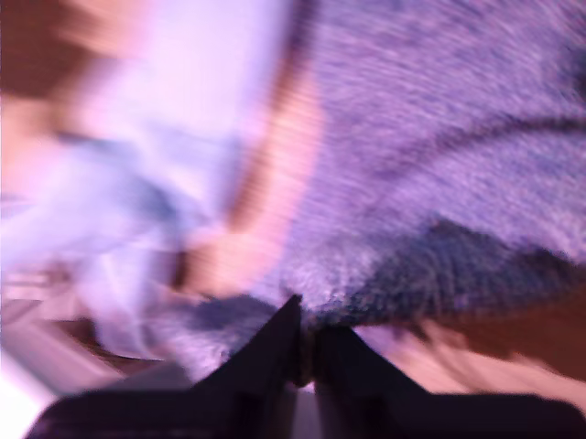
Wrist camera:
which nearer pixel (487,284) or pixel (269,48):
pixel (487,284)
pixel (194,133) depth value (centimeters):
19.8
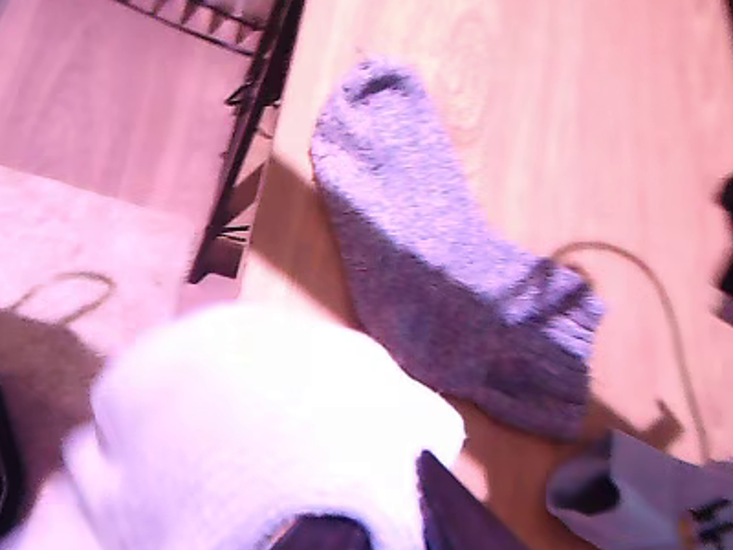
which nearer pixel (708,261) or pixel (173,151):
pixel (708,261)
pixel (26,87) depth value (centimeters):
124.1
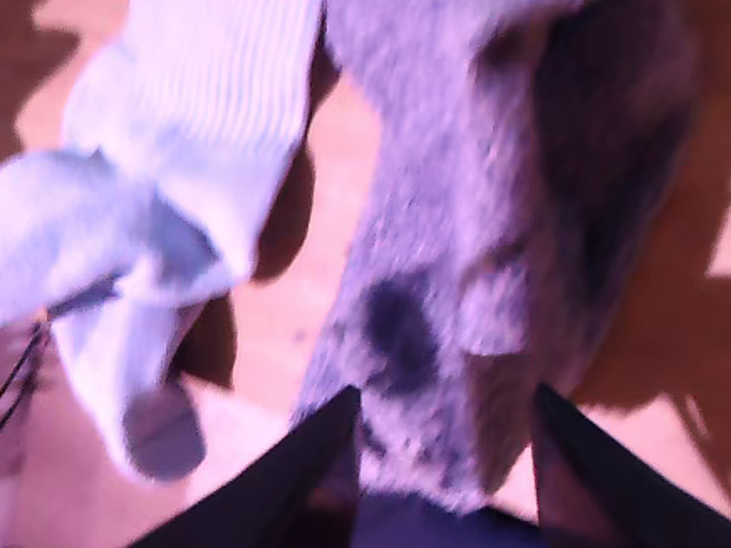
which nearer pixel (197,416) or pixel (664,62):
pixel (664,62)
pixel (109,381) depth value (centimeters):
25.9
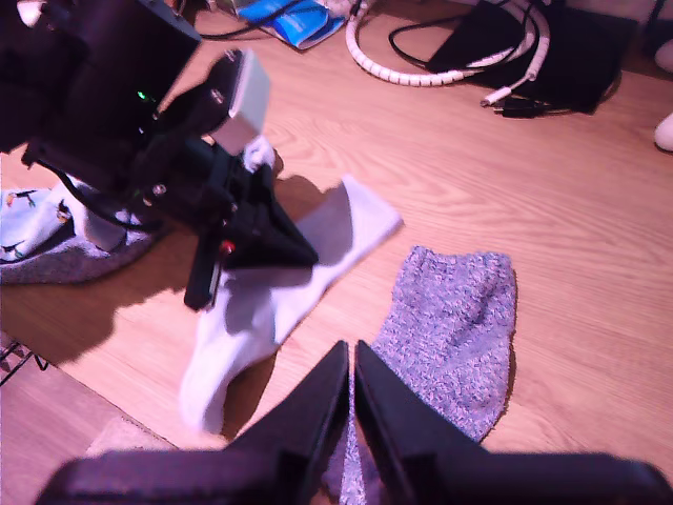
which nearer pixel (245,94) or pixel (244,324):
pixel (245,94)
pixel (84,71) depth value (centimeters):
24.6
